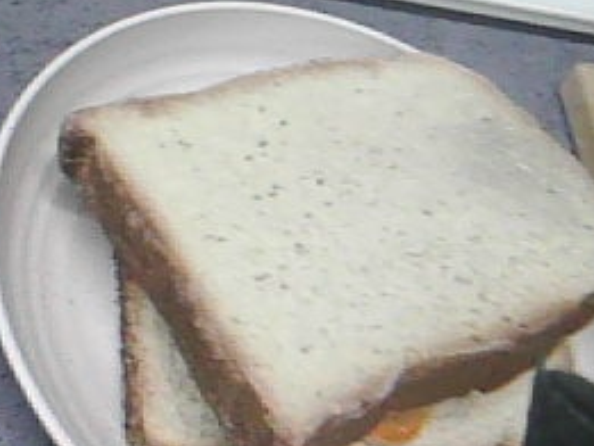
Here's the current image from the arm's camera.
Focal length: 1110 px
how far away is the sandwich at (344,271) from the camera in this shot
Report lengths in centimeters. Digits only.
27.9
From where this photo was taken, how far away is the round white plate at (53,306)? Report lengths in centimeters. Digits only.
29.4
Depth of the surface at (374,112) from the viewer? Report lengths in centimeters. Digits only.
32.5
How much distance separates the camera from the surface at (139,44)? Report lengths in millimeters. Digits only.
338
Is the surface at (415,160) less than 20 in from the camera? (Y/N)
Y
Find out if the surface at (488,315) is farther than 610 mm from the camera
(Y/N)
N
